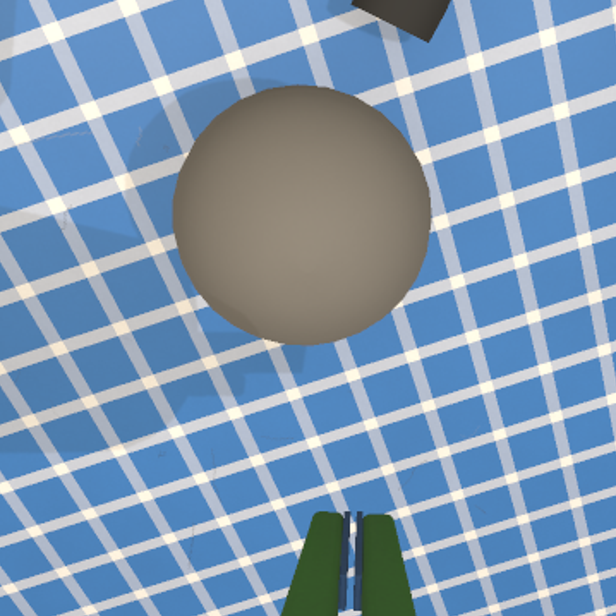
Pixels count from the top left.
(1) At what distance from the camera does the ball seen at 302,215 appear?
Solution: ~0.112 meters
(2) How far does the spot at pixel 398,239 lie from the point of view of this shot?
Solution: ~0.118 meters
(3) I need to know which of the spot at pixel 392,16 and the spot at pixel 481,86 is farther from the camera.
Solution: The spot at pixel 481,86
(4) Depth comparison between the spot at pixel 464,356 and the spot at pixel 615,47: which is farther?
Solution: The spot at pixel 464,356
(5) Please report the distance between the lens and the spot at pixel 527,211.
Solution: ~0.161 meters
(6) Camera distance of the spot at pixel 608,258?
Solution: ~0.166 meters
